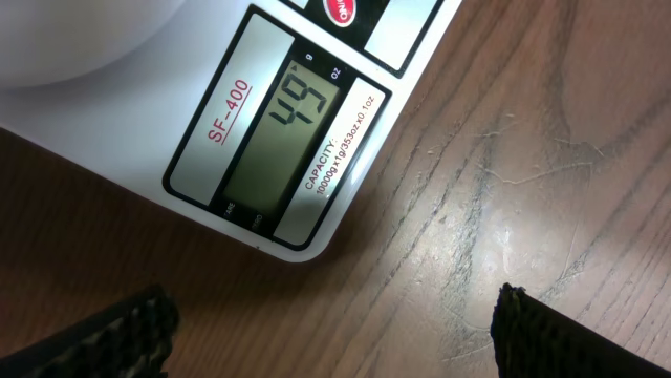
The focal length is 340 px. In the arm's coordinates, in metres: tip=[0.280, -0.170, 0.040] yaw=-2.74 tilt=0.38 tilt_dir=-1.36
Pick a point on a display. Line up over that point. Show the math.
Display: pixel (304, 95)
Spot straight below the gripper: (326, 257)
Gap right in the picture: about -0.008 m
Gap up in the picture: about 0.064 m
Picture right, in the arm's axes = (cos(yaw), sin(yaw)) = (cos(-2.74), sin(-2.74)) = (-0.920, -0.391)
Picture up, in the arm's axes = (-sin(yaw), cos(yaw)) = (0.391, -0.920)
Move = gap right * picture right + gap up * picture up = -0.008 * (-0.920, -0.391) + 0.064 * (0.391, -0.920) = (0.032, -0.056) m
Target = tip + move = (0.280, -0.170) + (0.032, -0.056) = (0.312, -0.226) m
Distance to move = sqrt(0.032^2 + (-0.056)^2) = 0.064 m
Lined up already (within 0.02 m)? 0.064 >= 0.02, so no
